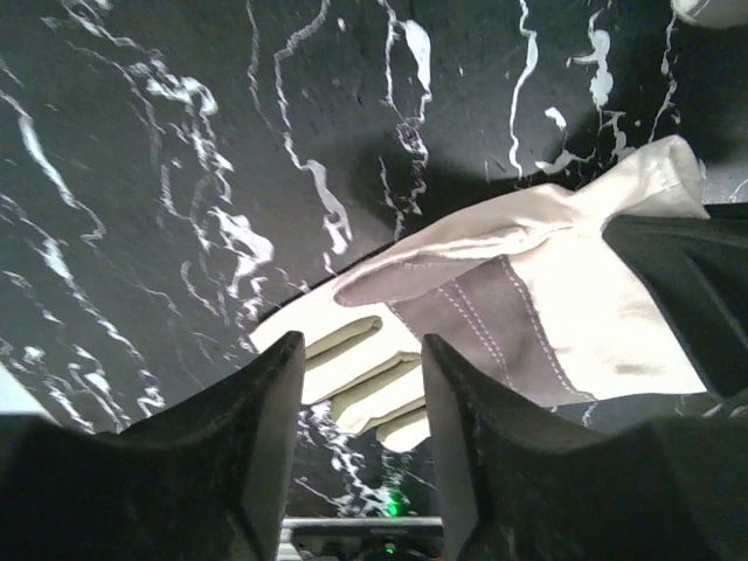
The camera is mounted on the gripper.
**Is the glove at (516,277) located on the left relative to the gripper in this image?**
no

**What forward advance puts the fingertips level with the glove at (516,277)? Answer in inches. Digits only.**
2.8

